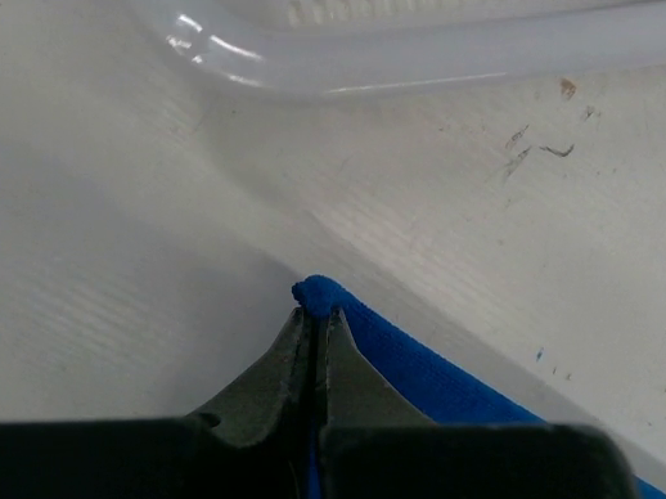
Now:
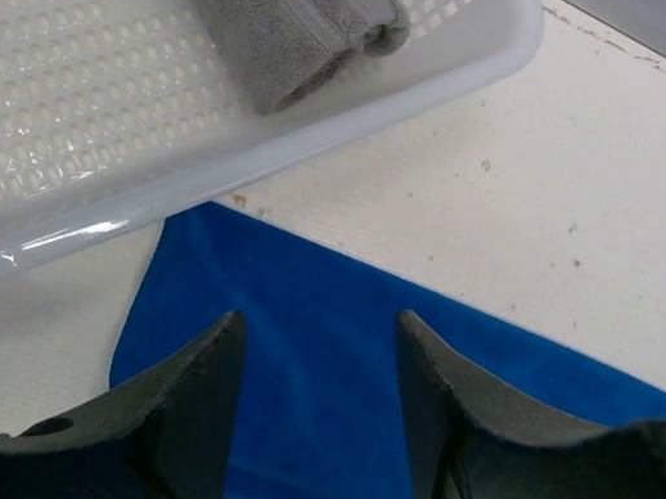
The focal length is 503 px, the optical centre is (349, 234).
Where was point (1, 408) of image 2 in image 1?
[224, 261]
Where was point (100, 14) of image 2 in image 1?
out of view
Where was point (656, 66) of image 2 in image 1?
out of view
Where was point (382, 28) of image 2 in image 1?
out of view
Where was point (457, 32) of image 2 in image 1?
out of view
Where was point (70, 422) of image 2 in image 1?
on the gripper
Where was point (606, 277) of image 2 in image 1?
out of view
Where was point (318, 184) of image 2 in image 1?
out of view
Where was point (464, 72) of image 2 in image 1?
out of view
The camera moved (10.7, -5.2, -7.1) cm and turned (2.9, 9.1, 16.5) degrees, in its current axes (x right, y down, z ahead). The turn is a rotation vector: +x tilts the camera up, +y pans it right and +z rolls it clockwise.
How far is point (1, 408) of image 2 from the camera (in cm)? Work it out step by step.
In image 1: (224, 261)
Lens distortion: small
Corrected for the turn = (224, 261) rotated by (-2.9, -9.1, -16.5) degrees = (153, 337)
Disparity in x = 153 - 1 = 152 px
Pixels from centre = 153 - 349 = -196 px
Depth = (focal length * move right - pixels from centre * move ahead) / disparity = (503 * 10.7 - (-196) * (-7.1)) / 152 = (5382.1 - 1391.6) / 152 = 3990.5 / 152 = 26.3 cm
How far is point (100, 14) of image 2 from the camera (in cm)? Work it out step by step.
In image 1: out of view, so can't triangulate
Depth by eye: about 28.0 cm
